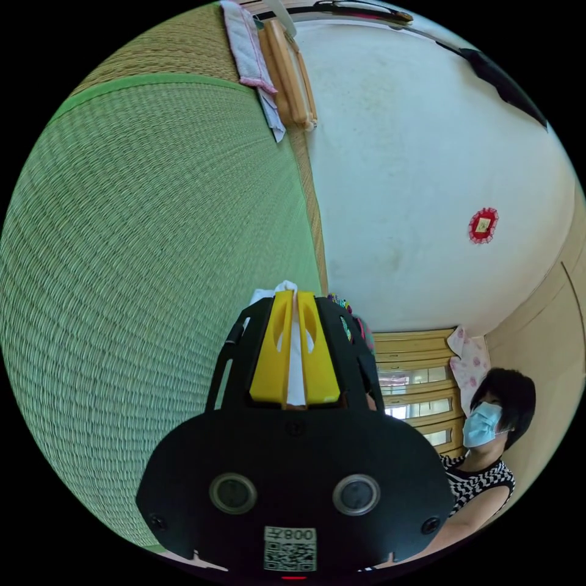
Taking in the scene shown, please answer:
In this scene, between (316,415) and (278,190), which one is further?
(278,190)

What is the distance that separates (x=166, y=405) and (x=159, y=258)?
115 mm

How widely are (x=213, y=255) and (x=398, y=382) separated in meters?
2.32

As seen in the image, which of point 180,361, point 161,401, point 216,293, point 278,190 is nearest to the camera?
point 161,401

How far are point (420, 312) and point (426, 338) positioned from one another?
22.27 inches

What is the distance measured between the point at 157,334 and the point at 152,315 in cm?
1.5

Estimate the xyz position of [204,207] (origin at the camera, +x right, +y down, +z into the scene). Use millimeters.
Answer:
(-93, -93, 147)

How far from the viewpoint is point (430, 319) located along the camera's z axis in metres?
1.73

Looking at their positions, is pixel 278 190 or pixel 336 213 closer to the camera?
pixel 278 190

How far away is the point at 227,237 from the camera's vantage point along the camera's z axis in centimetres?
19.0

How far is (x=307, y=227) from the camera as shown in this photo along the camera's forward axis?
25.36 inches

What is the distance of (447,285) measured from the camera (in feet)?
4.00

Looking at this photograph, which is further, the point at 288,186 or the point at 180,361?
the point at 288,186

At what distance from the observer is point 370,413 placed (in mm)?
49

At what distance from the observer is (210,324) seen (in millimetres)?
162

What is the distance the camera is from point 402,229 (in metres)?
0.92

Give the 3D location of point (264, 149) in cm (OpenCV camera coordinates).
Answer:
(-6.2, -29.7, 26.4)

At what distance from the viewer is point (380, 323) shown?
197.6 cm

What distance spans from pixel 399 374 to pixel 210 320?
232.0 cm

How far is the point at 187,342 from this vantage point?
131mm

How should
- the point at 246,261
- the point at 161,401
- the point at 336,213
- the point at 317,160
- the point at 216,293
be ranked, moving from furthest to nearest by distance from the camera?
the point at 336,213 → the point at 317,160 → the point at 246,261 → the point at 216,293 → the point at 161,401

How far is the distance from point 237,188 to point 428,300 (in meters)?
1.90

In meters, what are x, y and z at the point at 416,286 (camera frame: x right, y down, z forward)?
(1.084, -0.107, 1.315)
